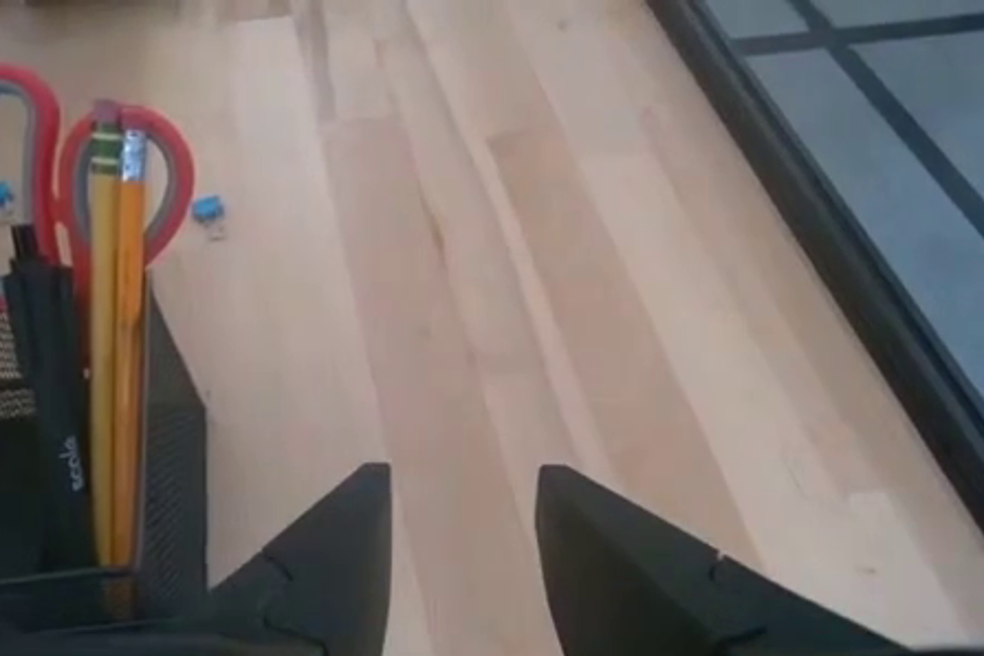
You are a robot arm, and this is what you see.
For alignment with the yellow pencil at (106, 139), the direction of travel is left.
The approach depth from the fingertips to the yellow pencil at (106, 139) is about 12 cm.
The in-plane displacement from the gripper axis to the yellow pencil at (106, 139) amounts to 9 cm to the left and 5 cm up.
